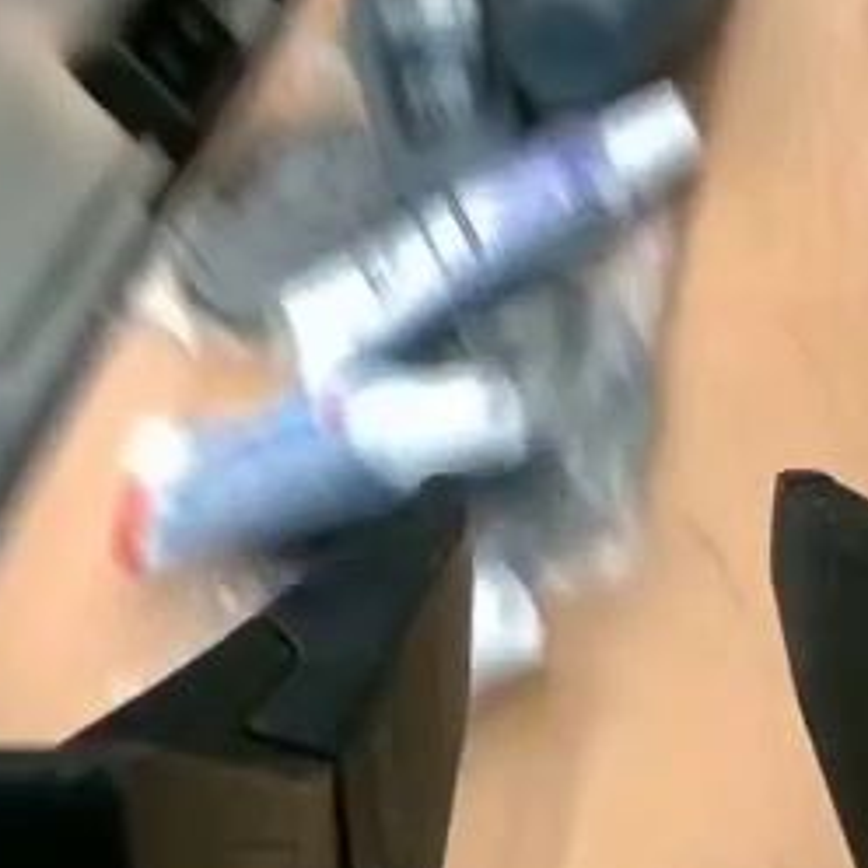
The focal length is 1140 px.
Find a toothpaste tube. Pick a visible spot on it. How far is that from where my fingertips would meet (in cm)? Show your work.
Where the fingertips would meet: pixel (623, 517), depth ≈ 10.9 cm
Toothpaste tube: pixel (281, 474), depth ≈ 22.1 cm
Forward = object depth − fingertip depth = 22.1 − 10.9 = 11.2 cm
Right of the fingertips ≈ -5.5 cm
Down from the fingertips ≈ 1.1 cm
Straight-line distance = √(forward² + right² + down²) = √(11.2² + (-5.5)² + 1.1²) = 12.5 cm
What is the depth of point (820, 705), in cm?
9.3
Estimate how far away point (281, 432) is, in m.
0.226
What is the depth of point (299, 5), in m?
0.412
